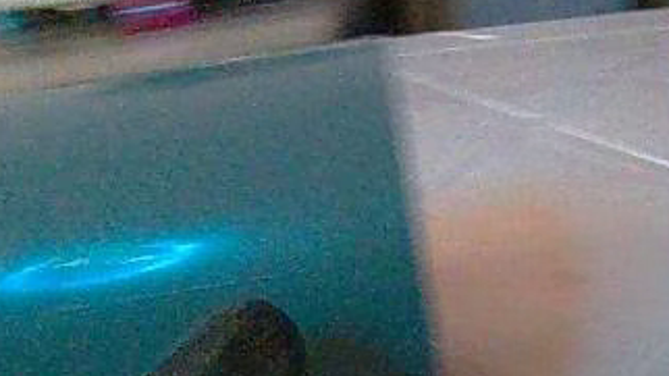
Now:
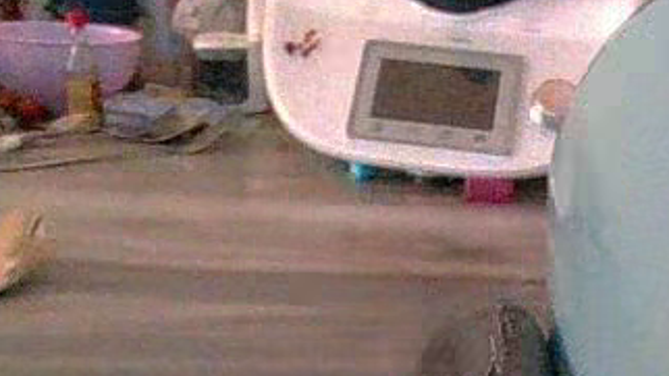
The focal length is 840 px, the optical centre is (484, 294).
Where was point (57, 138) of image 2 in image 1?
out of view
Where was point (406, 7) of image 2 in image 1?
out of view
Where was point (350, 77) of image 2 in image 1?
out of view
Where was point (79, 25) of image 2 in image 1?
out of view
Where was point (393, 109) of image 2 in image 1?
out of view
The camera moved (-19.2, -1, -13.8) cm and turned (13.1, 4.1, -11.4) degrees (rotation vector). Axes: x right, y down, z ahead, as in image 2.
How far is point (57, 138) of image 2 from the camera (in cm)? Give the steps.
Match in image 1: out of view, so can't triangulate
Depth by eye ≈ 65.5 cm
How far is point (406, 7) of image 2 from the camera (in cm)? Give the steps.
Match in image 1: out of view, so can't triangulate
Depth by eye ≈ 65.2 cm
